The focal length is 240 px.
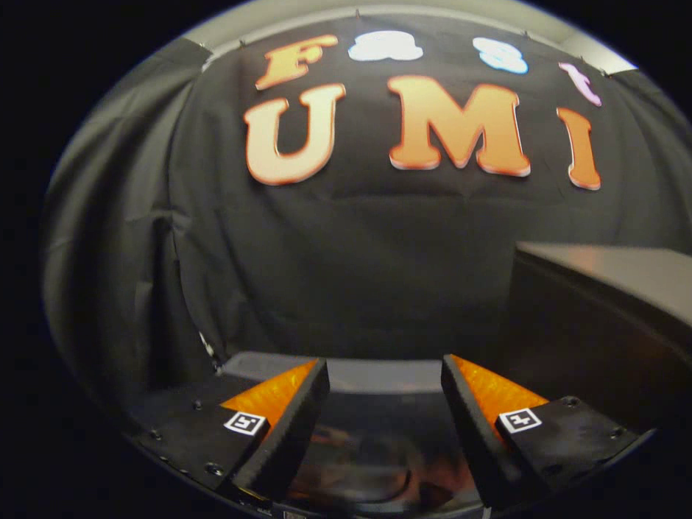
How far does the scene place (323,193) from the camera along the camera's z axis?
574 millimetres

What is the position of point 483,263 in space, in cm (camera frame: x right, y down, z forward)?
(33.2, 1.0, 51.0)

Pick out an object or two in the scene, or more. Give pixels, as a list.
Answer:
- small square black-and-white marker (244, 422)
- flat dark base plate (202, 434)

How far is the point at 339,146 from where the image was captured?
0.541 metres

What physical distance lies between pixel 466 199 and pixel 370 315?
0.414m

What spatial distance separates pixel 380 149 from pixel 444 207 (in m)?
0.226

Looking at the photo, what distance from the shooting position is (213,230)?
2.236ft

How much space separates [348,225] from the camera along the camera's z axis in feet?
1.883

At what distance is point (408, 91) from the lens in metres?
0.460

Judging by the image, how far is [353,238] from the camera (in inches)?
22.72

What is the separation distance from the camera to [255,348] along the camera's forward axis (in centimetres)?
73.8

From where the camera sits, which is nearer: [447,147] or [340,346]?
[447,147]

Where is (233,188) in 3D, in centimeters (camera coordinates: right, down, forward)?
(-35.8, -24.8, 64.5)

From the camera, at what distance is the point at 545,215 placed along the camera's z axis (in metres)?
0.441

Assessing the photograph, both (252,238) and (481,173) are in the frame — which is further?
(252,238)

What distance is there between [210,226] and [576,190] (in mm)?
1124

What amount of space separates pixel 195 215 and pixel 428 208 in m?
0.724
